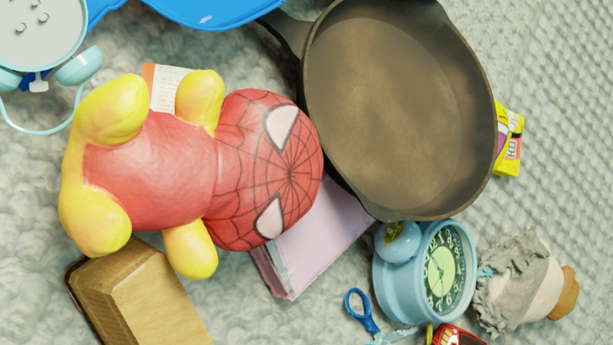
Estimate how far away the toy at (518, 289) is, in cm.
88.2
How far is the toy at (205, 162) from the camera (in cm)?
57.3
